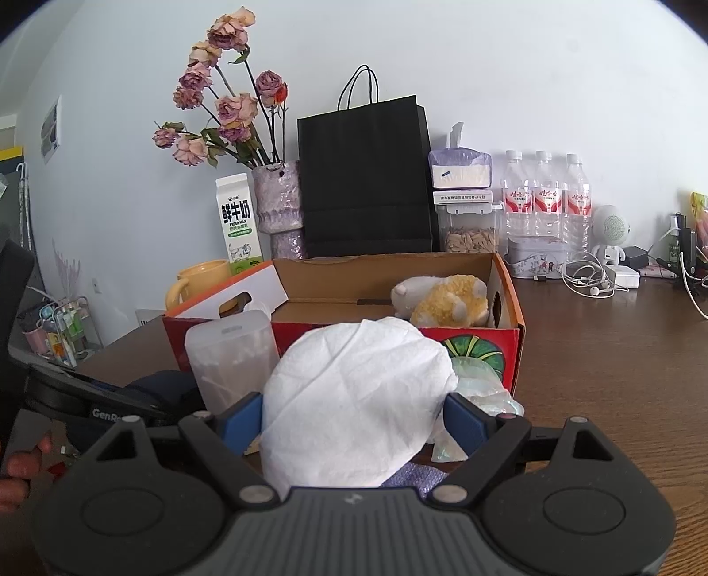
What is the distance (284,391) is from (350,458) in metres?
0.039

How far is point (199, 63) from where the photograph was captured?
429 millimetres

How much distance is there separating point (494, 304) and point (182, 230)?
3.112 feet

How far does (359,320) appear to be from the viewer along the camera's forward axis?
1.342ft

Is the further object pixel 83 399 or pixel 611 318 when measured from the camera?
pixel 611 318

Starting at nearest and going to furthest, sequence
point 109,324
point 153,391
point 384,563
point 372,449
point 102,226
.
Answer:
1. point 384,563
2. point 372,449
3. point 153,391
4. point 102,226
5. point 109,324

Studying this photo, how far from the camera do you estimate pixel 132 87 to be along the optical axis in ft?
2.522

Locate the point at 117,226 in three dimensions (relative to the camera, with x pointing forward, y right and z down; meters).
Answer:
(1.048, -0.972, -0.378)

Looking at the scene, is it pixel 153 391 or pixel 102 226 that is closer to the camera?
pixel 153 391

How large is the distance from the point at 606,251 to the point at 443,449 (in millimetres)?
574

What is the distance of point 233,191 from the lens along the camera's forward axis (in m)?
0.608

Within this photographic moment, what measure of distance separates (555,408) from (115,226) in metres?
1.481

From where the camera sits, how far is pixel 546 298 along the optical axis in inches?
16.29

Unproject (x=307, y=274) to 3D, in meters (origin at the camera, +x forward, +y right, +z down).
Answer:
(0.477, -0.070, -0.065)

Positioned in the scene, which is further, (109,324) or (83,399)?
(109,324)

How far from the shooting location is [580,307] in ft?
1.214

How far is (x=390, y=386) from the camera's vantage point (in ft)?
0.437

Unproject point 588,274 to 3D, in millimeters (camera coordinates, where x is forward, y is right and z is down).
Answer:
(456, 398, -77)

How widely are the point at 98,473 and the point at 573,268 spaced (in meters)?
0.630

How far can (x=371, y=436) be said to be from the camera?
0.125m

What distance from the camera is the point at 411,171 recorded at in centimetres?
52.1

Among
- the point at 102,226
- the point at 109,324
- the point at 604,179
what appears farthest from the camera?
the point at 109,324

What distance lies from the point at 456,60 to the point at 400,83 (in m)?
0.130
